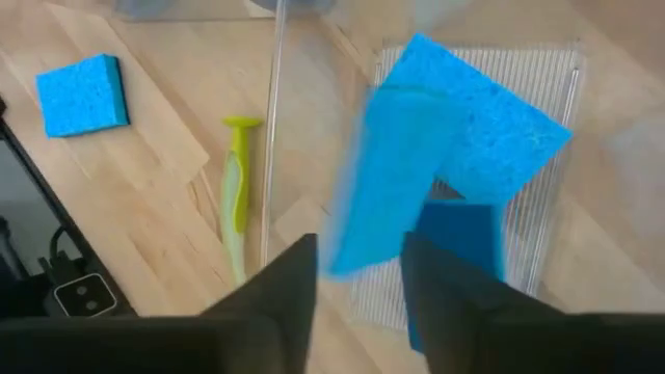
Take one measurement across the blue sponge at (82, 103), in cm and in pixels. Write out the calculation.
Physical span ~ 6.3 cm
Edges: (75, 63), (88, 131)
Span in pixels = sqrt((88 - 75)**2 + (131 - 63)**2) = 69 px
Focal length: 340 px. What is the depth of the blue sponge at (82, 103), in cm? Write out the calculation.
Distance = focal length * physical span / span in pixels = 340 * 6.3 / 69 = 31.0 cm
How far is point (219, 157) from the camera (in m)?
0.29
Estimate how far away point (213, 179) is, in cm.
29.5
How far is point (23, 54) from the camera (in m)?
0.36
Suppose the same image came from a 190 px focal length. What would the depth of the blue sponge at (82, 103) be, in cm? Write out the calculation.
Distance = focal length * physical span / span in pixels = 190 * 6.3 / 69 = 17.3 cm
